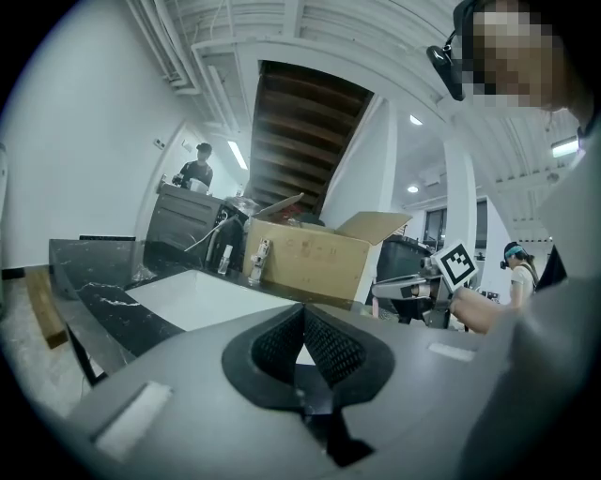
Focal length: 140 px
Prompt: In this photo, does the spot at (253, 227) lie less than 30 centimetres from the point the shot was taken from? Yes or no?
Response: No

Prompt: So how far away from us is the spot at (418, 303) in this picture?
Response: 20 centimetres

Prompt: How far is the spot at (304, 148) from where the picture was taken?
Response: 170 centimetres

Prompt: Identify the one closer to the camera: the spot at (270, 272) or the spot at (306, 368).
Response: The spot at (306, 368)

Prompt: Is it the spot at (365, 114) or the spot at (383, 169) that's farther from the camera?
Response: The spot at (365, 114)

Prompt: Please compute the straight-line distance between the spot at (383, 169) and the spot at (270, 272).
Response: 104 centimetres

